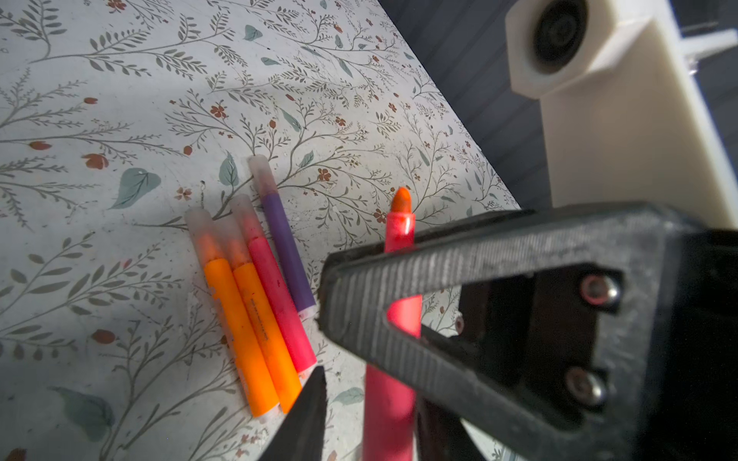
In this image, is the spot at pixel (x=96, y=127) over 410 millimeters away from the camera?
No.

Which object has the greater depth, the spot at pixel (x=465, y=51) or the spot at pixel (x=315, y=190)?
The spot at pixel (x=465, y=51).

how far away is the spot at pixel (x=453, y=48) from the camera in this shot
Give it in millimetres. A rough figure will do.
572 millimeters.

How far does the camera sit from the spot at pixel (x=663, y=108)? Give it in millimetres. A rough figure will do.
71 millimeters.

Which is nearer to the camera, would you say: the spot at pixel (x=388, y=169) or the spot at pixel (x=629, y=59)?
The spot at pixel (x=629, y=59).

